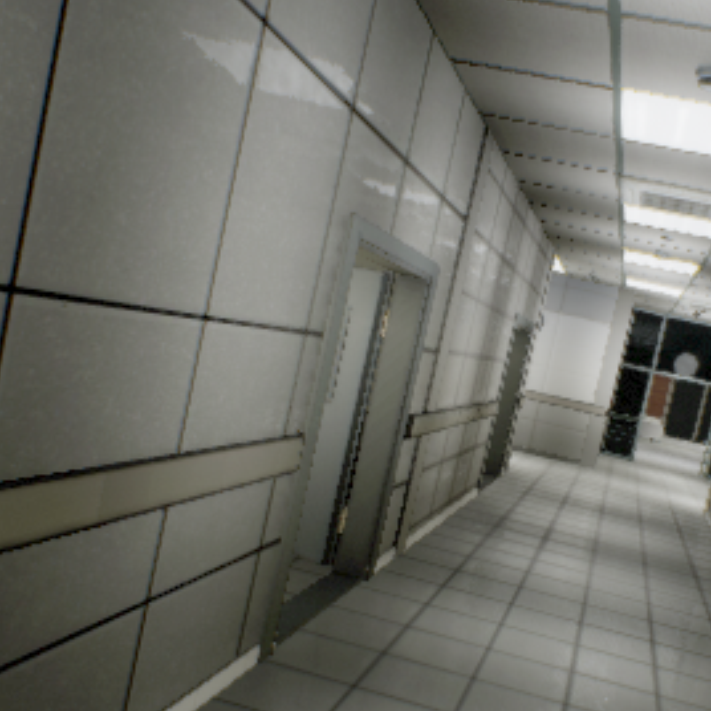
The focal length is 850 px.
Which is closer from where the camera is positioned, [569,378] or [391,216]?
[391,216]

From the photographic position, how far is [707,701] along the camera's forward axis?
14.8 feet

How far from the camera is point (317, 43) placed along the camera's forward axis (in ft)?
11.1

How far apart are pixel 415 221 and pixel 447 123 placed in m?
0.70

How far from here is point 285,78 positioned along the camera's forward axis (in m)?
3.20

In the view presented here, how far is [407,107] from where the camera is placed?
14.9 feet

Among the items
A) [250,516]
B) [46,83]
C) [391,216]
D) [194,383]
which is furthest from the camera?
[391,216]

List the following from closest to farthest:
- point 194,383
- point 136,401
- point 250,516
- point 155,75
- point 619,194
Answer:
point 155,75 < point 136,401 < point 194,383 < point 250,516 < point 619,194

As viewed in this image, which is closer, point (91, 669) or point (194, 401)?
point (91, 669)

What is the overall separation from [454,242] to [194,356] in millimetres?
3517

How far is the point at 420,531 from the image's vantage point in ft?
23.5

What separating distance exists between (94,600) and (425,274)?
3347 mm

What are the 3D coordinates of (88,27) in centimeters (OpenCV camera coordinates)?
(-61, -77, 221)

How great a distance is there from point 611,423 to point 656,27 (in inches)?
592

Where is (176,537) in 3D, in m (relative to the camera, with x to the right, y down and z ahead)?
(-0.61, 0.66, 3.15)

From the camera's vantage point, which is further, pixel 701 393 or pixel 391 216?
pixel 701 393

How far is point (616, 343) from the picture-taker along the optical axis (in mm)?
14715

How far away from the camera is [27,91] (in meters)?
2.07

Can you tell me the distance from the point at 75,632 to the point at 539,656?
9.93 feet

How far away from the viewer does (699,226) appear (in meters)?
7.77

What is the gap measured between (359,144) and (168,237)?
5.09 ft

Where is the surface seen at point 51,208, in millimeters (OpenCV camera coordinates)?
(-704, -345, 2218)

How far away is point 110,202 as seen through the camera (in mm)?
2419
